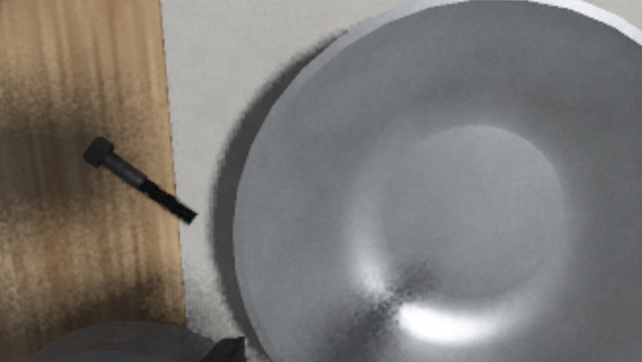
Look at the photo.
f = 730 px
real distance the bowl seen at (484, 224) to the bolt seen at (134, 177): 12.0 centimetres
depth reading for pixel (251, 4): 24.2 centimetres
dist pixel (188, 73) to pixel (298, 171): 5.1 centimetres
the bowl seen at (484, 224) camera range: 25.1 centimetres
